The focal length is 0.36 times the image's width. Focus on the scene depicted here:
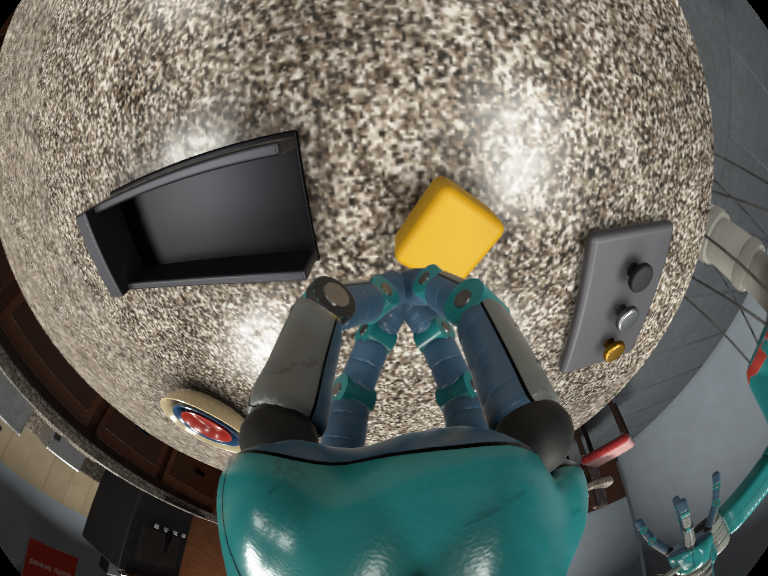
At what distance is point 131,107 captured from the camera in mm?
155

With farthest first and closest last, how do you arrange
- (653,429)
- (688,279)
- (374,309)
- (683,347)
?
(653,429), (683,347), (688,279), (374,309)

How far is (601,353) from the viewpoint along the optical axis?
0.302 metres

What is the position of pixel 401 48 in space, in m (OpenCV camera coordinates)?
(0.013, -0.173, 0.149)

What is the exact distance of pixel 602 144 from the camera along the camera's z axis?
172 millimetres

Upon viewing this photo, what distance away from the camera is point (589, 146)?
0.176 metres

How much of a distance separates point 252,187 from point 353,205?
0.294ft

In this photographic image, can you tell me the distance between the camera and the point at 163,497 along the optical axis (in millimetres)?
1248

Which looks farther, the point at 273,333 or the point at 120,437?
the point at 120,437

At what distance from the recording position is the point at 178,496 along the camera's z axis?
1589mm

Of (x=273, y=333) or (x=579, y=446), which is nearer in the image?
(x=273, y=333)

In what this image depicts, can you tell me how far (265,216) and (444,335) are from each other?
0.191 metres

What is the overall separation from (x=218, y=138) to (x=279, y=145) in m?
0.089

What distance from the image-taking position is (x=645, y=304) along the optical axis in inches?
9.85

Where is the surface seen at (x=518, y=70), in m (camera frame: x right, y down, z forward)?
(0.102, -0.166, 0.150)

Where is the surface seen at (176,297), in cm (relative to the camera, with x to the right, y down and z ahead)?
(-27.1, 1.2, 29.4)

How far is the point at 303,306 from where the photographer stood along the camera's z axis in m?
0.070

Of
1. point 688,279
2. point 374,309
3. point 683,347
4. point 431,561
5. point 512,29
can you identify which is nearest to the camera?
point 431,561

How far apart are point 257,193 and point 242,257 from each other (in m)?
0.065

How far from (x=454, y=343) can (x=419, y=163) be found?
15.0 centimetres

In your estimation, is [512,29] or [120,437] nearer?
[512,29]

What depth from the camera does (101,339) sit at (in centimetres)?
38.4

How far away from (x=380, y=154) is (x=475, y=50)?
0.114m
